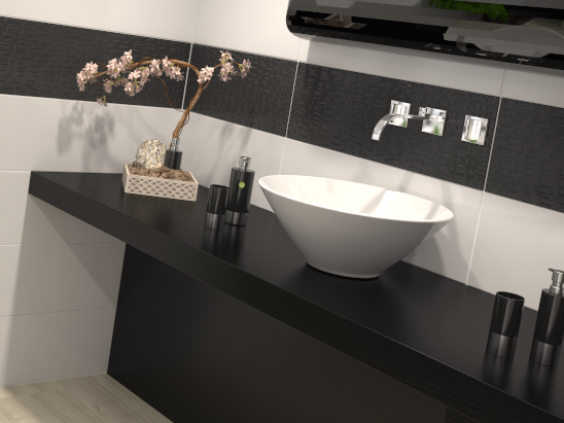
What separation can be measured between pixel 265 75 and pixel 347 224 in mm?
1144

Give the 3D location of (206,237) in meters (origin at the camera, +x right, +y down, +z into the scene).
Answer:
(-0.23, 0.08, 2.78)

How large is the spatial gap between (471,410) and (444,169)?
101 centimetres

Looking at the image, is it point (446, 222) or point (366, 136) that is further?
point (366, 136)

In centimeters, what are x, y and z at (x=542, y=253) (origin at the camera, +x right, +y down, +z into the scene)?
(71, 11, 257)

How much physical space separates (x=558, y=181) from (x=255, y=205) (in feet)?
4.05

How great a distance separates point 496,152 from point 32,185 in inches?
66.5

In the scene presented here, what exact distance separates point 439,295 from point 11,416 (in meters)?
1.66

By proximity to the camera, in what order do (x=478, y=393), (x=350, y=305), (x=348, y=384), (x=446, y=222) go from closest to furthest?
(x=478, y=393) → (x=350, y=305) → (x=446, y=222) → (x=348, y=384)

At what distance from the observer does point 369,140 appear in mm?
3014

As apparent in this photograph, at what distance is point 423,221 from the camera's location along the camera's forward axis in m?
2.43

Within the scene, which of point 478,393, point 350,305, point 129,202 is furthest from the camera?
point 129,202

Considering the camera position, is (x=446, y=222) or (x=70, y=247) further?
(x=70, y=247)

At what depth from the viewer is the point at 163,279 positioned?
3.54 m

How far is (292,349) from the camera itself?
302cm

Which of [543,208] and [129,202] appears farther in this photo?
[129,202]

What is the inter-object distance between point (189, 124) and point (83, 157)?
18.7 inches

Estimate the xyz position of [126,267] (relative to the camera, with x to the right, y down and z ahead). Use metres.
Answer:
(-0.64, 0.23, 3.73)

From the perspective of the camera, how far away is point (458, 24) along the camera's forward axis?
2.48 meters

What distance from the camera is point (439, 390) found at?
2.01 meters

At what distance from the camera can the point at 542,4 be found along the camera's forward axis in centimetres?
227

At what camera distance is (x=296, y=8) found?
2946mm

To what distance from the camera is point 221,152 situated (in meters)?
3.57
